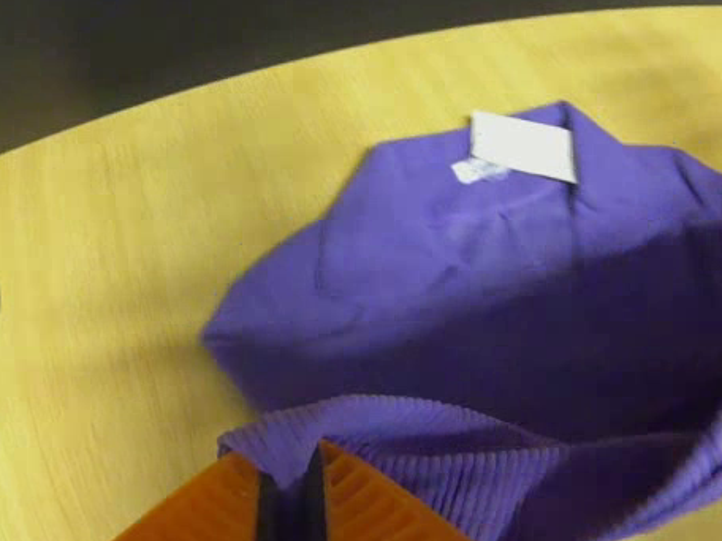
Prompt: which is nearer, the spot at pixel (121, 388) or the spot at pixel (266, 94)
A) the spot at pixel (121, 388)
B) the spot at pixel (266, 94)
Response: A)

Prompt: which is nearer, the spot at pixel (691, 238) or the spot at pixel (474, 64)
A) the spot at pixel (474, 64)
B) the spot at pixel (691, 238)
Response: B)

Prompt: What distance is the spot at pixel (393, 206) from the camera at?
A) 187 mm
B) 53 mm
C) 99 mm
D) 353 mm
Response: D)

